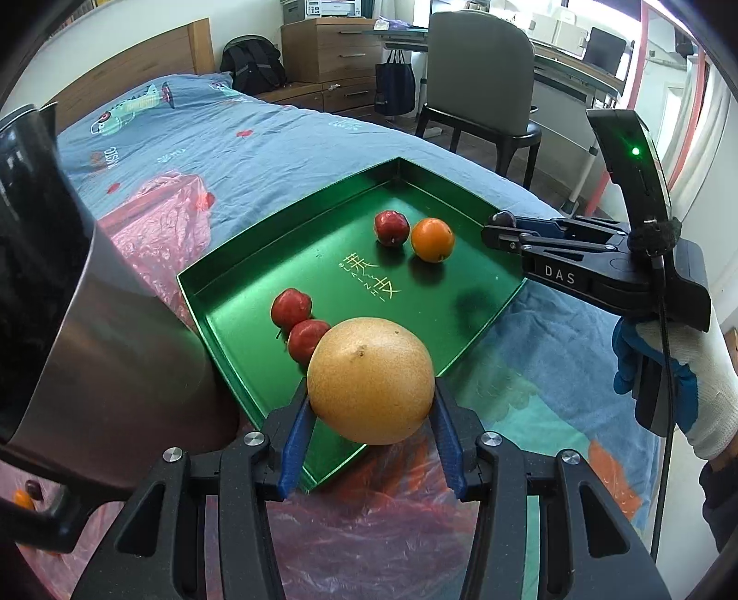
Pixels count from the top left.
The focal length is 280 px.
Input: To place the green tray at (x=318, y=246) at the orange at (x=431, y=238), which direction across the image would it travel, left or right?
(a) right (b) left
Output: (a)
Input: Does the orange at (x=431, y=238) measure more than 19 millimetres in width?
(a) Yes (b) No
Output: (a)
